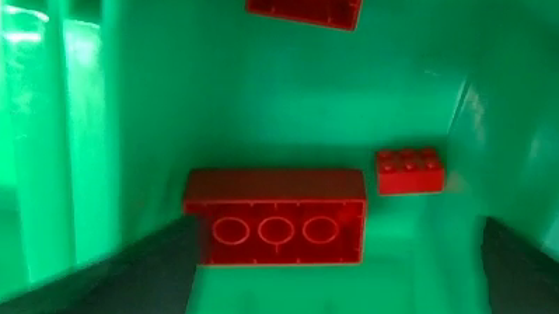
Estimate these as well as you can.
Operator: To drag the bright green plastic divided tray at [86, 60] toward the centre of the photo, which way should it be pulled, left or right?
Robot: right
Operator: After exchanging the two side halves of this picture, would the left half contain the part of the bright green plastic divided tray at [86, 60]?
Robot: no
